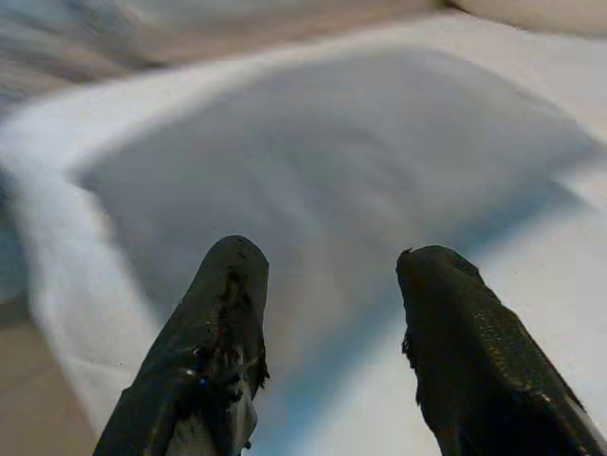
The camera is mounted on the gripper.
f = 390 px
The range from the camera to pixel column 552, row 262 is 0.337 meters.
The range from the camera to pixel column 503, row 26 is 0.961 meters.
The range from the camera to pixel column 207, row 123 is 0.251 meters.
The range from the camera to pixel column 454, row 101 is 0.291 meters.
The range from the camera to pixel column 516, row 174 is 0.310 meters.
